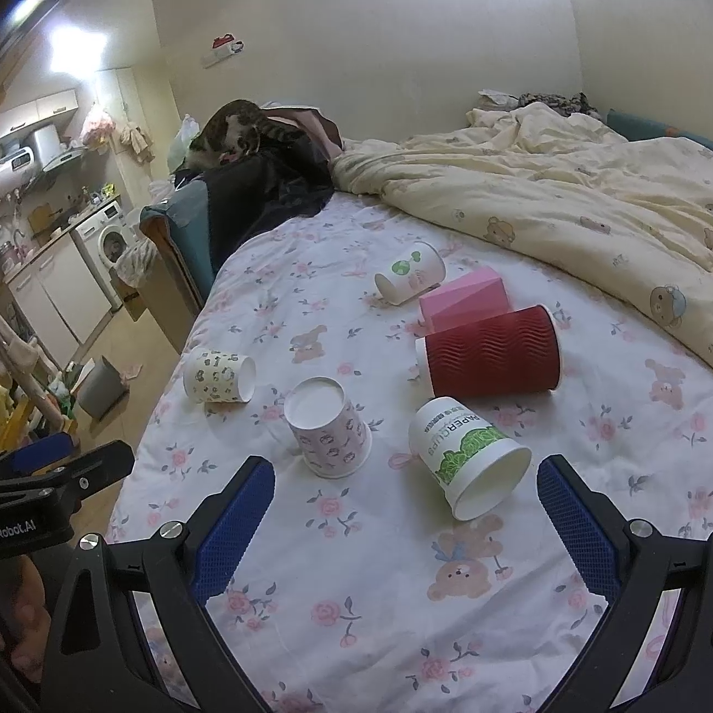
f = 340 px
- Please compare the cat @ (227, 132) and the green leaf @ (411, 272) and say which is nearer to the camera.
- The green leaf
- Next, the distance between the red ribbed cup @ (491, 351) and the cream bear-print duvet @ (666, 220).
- About 462 mm
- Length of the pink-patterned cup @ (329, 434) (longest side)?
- About 90 mm
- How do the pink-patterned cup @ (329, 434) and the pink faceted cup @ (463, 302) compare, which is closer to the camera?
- The pink-patterned cup
